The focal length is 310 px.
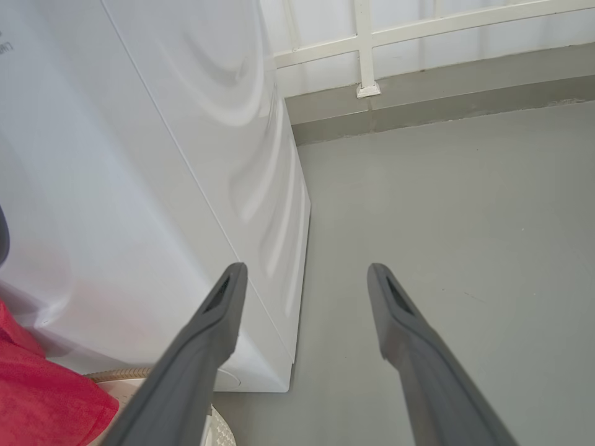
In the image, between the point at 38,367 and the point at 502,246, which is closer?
the point at 38,367

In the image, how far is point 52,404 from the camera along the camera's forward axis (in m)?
0.32

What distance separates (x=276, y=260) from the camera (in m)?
0.44

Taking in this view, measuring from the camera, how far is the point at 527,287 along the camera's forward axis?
49.8cm

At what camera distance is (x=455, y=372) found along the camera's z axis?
0.203 feet

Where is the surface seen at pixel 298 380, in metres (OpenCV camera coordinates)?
(0.001, 0.250, 0.465)

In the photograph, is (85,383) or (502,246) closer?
(85,383)

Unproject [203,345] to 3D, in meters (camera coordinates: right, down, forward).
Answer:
(-0.023, 0.030, 0.072)

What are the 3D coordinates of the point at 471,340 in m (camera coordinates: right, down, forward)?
(0.268, 0.181, 0.452)

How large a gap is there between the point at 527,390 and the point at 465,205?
40.1 centimetres

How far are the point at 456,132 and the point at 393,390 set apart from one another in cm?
78.3

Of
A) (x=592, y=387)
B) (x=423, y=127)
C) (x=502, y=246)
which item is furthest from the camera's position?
(x=423, y=127)

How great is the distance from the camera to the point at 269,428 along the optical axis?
16.52 inches

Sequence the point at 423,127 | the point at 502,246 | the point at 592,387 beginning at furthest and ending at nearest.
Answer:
1. the point at 423,127
2. the point at 502,246
3. the point at 592,387

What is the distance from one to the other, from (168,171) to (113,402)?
1.088 ft

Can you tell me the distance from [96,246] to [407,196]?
0.67 m

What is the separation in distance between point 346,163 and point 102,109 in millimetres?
802

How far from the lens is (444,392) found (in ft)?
0.19

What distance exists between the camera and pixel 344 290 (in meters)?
0.58

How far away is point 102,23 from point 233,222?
7.20 inches

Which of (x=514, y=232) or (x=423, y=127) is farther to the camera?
(x=423, y=127)

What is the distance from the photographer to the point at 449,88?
3.213ft

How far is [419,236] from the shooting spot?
640 millimetres
